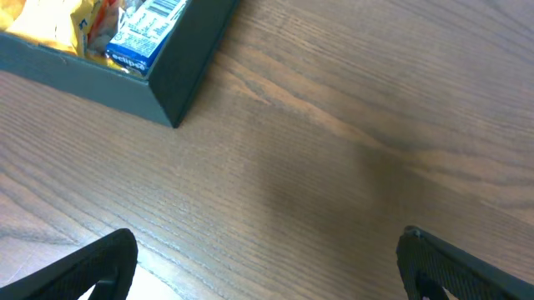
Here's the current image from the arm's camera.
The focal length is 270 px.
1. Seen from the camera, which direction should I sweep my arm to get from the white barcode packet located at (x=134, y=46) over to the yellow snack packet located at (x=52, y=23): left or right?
Left.
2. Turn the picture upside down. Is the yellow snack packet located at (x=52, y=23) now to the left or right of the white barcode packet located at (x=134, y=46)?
Right.
